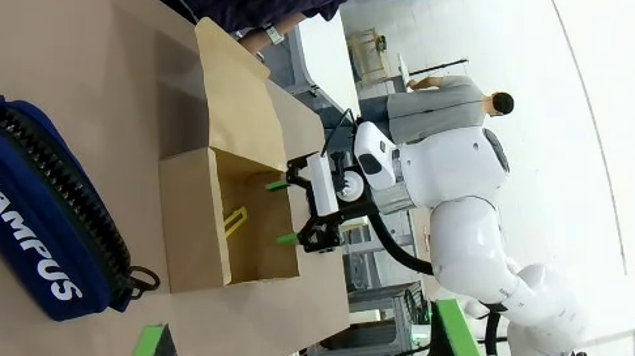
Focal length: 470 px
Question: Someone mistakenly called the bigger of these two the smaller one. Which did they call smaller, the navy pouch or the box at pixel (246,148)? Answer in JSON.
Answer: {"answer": "the box"}

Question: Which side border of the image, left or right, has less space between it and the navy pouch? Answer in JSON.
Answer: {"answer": "left"}

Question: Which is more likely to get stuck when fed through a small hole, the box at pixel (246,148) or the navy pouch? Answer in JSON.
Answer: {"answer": "the box"}

